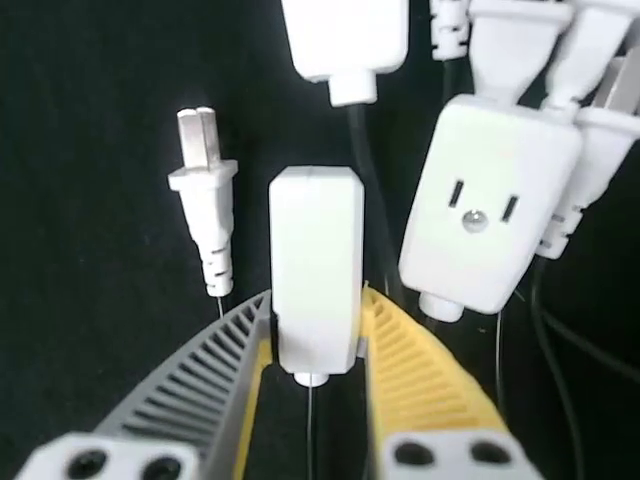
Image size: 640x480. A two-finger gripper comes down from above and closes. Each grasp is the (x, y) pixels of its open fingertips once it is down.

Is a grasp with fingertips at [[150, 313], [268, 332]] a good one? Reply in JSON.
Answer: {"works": false, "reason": "slips"}

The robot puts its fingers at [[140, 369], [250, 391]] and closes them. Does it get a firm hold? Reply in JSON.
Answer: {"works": false, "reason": "misses"}

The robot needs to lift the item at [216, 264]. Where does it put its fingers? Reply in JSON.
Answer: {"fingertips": [[147, 212], [274, 225]]}

